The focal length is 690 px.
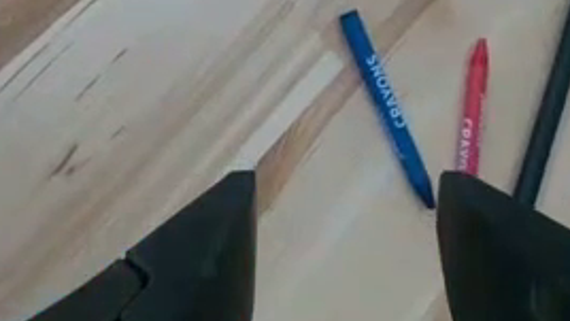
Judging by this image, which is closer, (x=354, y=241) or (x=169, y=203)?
(x=169, y=203)

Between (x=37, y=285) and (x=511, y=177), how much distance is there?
0.202 metres

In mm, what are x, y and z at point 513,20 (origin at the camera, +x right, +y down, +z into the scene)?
(106, -65, 313)

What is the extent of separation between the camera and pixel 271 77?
0.887 feet

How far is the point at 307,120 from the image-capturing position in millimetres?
276

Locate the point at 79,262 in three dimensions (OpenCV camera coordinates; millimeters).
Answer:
(-71, 35, 245)

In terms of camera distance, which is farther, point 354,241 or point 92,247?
point 354,241

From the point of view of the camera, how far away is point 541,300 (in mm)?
73

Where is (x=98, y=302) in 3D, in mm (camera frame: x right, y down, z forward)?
(-18, 13, 67)

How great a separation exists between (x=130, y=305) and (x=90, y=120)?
19.0 cm

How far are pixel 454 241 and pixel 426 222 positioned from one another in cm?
20.0

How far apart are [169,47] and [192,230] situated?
183 millimetres

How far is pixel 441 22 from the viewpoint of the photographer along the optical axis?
299 mm

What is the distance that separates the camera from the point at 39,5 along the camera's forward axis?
0.240 meters

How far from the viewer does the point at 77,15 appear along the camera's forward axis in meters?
0.245

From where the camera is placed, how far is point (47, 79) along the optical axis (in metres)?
0.241

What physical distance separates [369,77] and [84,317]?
0.230 metres

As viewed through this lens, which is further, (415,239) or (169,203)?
(415,239)

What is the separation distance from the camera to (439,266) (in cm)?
29.6

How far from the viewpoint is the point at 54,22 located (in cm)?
24.2

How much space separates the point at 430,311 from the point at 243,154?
10.4 centimetres
